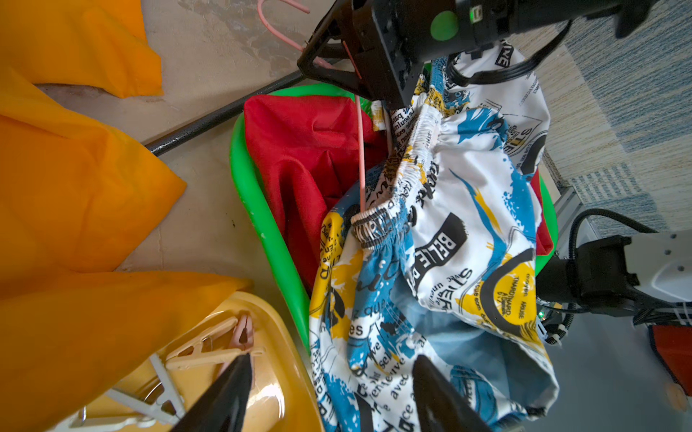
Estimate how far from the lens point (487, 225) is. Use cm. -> Roughly 17.6 cm
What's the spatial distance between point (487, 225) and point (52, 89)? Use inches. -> Roughly 14.3 in
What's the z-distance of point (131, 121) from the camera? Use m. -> Roughly 0.221 m
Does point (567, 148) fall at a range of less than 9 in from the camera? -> No
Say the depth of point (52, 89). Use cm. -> Roughly 20.1 cm
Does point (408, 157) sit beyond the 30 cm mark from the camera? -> No
